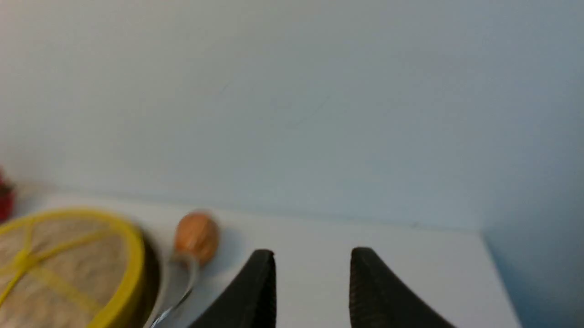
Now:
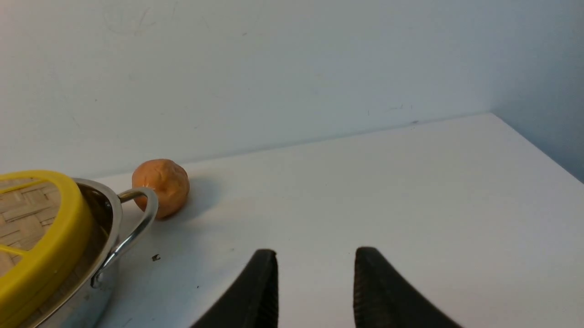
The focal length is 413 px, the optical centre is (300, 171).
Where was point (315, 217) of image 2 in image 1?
[315, 303]
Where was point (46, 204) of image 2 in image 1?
[116, 262]
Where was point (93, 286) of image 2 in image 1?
out of view
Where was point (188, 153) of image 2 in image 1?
[222, 205]
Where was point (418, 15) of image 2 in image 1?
[439, 150]
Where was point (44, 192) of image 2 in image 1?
[115, 247]
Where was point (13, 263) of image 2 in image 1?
[91, 314]
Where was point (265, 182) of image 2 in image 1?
[281, 254]
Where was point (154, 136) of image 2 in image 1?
[198, 186]
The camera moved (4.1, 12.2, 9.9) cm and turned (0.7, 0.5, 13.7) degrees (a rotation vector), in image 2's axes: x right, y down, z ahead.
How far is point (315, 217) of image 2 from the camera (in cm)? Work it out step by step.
Match in image 1: (315, 303)
Lens distortion: small
With the camera's turn undone = (315, 303) rotated by (-0.7, -0.5, -13.7) degrees = (343, 302)
Disparity in y = 302 - 217 = 85 px
Pixels from centre = 302 - 171 = 131 px
Depth = (focal length × move down - pixels from centre × move ahead) / disparity = (413 × 12.2 - 131 × 9.9) / 85 = (5038.6 - 1296.9) / 85 = 3741.7 / 85 = 44.0 cm
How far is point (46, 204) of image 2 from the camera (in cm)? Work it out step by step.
Match in image 1: (116, 262)
Lens distortion: small
With the camera's turn undone = (116, 262) rotated by (-0.7, -0.5, -13.7) degrees = (139, 309)
Disparity in y = 309 - 204 = 105 px
Pixels from centre = 309 - 171 = 138 px
Depth = (focal length × move down - pixels from centre × move ahead) / disparity = (413 × 12.2 - 138 × 9.9) / 105 = (5038.6 - 1366.2) / 105 = 3672.4 / 105 = 35.0 cm
